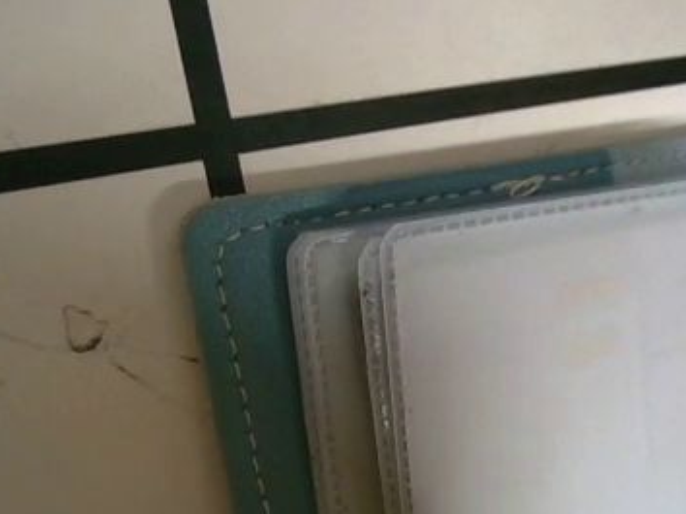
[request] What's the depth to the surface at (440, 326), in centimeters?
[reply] 8.9 cm
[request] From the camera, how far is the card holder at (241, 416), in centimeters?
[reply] 9.0 cm
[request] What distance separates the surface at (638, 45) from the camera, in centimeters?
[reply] 10.6 cm
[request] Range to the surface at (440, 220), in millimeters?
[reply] 88 mm
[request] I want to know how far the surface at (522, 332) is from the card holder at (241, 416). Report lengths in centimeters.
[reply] 3.5 cm
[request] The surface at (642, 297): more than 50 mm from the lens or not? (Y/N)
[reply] Y
